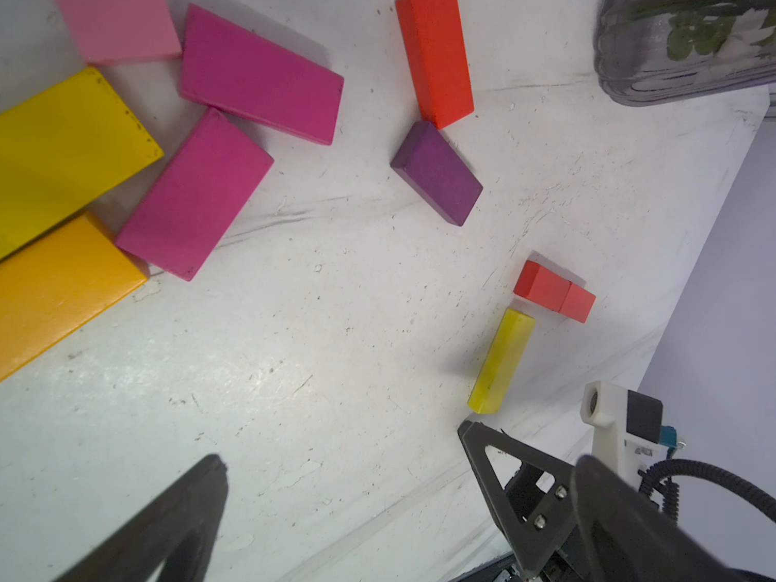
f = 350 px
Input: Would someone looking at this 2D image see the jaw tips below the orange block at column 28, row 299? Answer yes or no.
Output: yes
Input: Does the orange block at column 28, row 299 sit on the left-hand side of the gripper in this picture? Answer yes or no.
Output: yes
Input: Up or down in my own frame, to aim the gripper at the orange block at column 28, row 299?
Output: up
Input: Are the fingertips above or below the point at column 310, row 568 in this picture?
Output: above
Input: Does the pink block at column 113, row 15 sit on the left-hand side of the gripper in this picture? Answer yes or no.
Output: yes
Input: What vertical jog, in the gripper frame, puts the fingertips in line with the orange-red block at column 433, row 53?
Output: up 10 cm
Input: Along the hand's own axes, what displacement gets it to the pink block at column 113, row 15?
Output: left 9 cm, up 11 cm and forward 7 cm
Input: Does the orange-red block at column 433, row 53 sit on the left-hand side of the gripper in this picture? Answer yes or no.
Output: no
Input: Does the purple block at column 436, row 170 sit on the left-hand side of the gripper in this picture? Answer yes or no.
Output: no
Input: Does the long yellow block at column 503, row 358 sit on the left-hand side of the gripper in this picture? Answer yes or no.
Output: no
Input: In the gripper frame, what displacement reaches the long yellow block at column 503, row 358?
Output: right 9 cm, down 10 cm and forward 17 cm
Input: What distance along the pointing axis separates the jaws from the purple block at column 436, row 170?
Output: roughly 14 cm
